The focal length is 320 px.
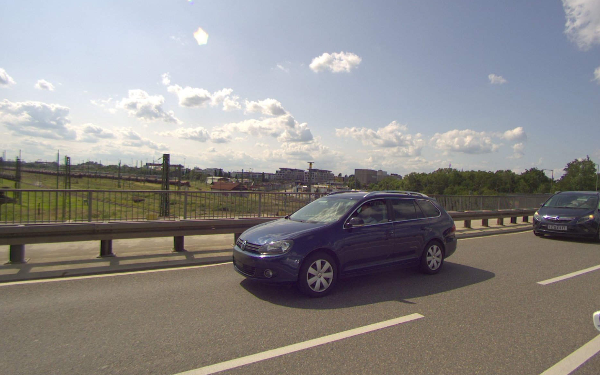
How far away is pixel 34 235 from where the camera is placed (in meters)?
5.41

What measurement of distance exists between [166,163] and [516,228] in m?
23.2

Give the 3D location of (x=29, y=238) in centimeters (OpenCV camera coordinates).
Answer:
(-455, 83, 536)

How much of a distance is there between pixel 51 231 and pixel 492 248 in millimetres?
9780

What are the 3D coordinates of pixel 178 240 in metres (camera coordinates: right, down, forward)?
(-2.54, 1.07, 6.64)

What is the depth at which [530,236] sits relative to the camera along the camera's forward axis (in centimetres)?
1054

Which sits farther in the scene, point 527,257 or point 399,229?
point 527,257

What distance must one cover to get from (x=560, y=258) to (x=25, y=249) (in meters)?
11.3

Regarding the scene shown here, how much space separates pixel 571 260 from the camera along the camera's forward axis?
7.00 m

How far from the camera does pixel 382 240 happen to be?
5.22 meters

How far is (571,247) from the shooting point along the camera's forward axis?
863 centimetres

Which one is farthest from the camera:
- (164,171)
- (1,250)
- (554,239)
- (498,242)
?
(164,171)

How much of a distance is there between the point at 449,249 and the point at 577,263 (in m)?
3.03

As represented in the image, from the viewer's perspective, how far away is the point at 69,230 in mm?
5614

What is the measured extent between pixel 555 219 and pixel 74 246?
13929mm

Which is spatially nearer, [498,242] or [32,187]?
[32,187]

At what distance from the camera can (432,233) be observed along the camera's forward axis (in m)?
5.78

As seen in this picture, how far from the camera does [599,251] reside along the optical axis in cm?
806

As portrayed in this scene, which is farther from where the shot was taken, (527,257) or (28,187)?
(28,187)

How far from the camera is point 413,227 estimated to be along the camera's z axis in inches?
220

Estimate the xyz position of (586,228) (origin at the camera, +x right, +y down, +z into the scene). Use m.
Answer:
(9.39, 1.29, 10.37)

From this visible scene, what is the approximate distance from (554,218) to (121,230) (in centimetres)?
1298

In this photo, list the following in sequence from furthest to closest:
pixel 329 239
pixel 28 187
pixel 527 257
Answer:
pixel 28 187, pixel 527 257, pixel 329 239
